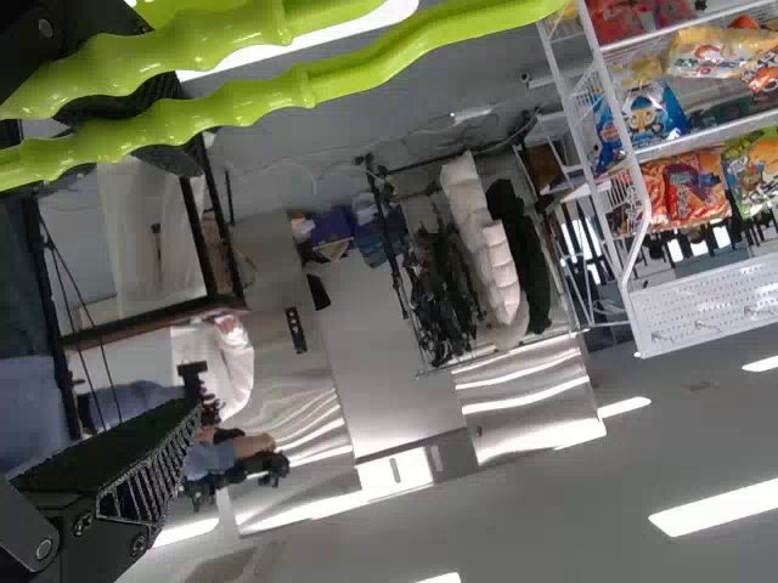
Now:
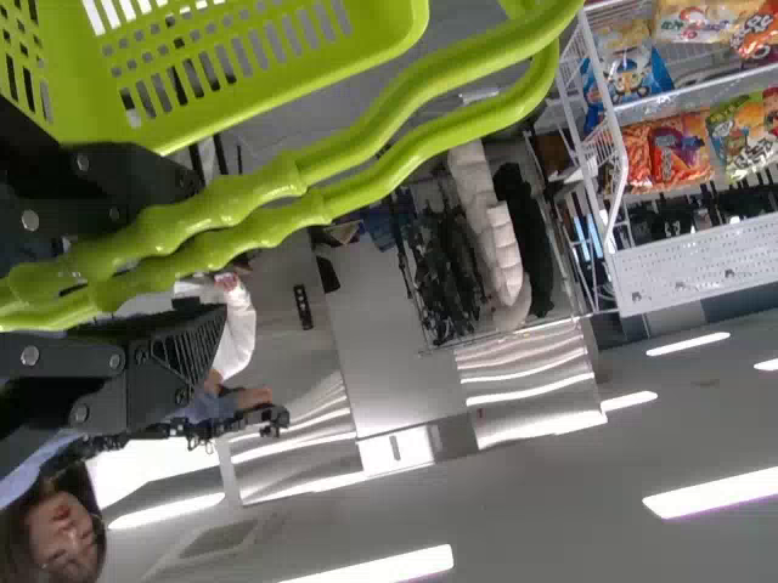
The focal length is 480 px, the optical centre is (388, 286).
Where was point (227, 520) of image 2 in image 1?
[226, 549]
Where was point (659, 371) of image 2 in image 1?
[649, 373]
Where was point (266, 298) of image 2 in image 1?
[259, 320]
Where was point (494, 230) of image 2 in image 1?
[489, 249]
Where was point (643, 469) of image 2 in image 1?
[645, 483]
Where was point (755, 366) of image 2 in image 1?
[745, 366]
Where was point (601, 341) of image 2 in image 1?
[591, 346]
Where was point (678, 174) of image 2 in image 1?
[695, 211]
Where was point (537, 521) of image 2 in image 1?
[544, 543]
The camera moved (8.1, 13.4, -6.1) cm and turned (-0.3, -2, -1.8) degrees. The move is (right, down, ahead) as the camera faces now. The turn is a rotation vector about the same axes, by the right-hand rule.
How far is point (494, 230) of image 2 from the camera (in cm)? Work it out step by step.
In image 1: (489, 249)
Lens distortion: small
With the camera's turn undone = (489, 249) rotated by (0.3, 2, 1.8) degrees = (508, 250)
Disparity in y = 250 - 230 = 20 px
Pixels from centre = 250 - 286 = -36 px
Depth = (focal length * move down - pixels from centre * move ahead) / disparity = (480 * 13.4 - (-36) * (-6.1)) / 20 = (6432 - 219.6) / 20 = 6212.4 / 20 = 310.6 cm
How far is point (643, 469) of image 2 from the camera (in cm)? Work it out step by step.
In image 1: (645, 483)
Lens distortion: small
With the camera's turn undone = (645, 483) rotated by (0.3, 2, 1.8) degrees = (660, 492)
Disparity in y = 492 - 469 = 23 px
Pixels from centre = 492 - 286 = 206 px
Depth = (focal length * move down - pixels from centre * move ahead) / disparity = (480 * 13.4 - 206 * (-6.1)) / 23 = (6432 - (-1256.6)) / 23 = 7688.6 / 23 = 334.3 cm
